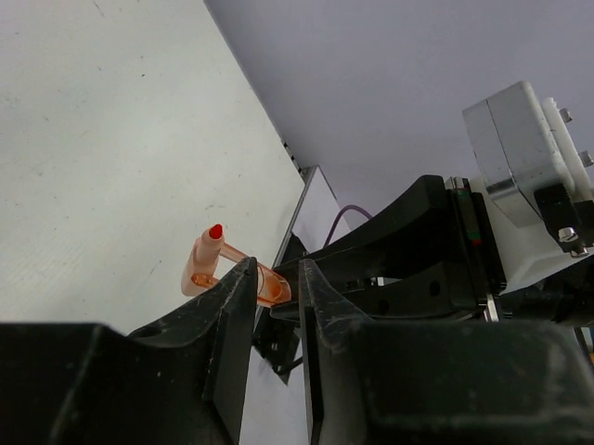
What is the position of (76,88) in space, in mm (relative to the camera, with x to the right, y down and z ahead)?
(-190, -123, 321)

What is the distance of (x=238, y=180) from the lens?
50.7 cm

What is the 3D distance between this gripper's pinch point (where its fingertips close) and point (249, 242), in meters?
0.36

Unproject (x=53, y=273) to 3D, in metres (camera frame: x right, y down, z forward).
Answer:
(-0.183, 0.036, 0.278)

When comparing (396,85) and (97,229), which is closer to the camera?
(97,229)

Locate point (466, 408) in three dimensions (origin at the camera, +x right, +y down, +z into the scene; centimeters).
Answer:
(1.5, 1.5, 3.0)

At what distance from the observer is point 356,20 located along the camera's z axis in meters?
0.53

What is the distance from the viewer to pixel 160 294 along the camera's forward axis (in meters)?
0.36

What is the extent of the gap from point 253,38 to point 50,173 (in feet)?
1.34

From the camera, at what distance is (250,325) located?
14.4 cm

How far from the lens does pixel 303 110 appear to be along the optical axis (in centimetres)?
64.5

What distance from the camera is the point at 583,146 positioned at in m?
0.57

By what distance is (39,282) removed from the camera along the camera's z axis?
26.9 cm

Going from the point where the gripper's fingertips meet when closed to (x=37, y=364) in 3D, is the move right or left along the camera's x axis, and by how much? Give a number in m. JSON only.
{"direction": "left", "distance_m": 0.017}

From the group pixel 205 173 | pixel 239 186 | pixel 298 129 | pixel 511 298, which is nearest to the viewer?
pixel 511 298

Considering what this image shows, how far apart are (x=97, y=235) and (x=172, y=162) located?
0.409ft

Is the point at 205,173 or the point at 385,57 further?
the point at 385,57

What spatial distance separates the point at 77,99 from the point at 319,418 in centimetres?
35.0

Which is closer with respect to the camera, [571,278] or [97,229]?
[571,278]

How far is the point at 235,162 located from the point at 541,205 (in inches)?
16.92

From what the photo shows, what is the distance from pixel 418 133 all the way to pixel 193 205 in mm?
410

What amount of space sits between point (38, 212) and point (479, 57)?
22.68 inches

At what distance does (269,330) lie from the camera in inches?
19.52

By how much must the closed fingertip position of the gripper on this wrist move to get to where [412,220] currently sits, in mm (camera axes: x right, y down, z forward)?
(67, -20, 33)

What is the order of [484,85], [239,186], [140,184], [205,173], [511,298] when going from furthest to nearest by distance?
1. [484,85]
2. [239,186]
3. [205,173]
4. [140,184]
5. [511,298]

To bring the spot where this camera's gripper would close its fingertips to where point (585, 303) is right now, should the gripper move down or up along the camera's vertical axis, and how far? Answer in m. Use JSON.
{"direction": "down", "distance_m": 0.024}

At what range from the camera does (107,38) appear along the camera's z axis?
0.36m
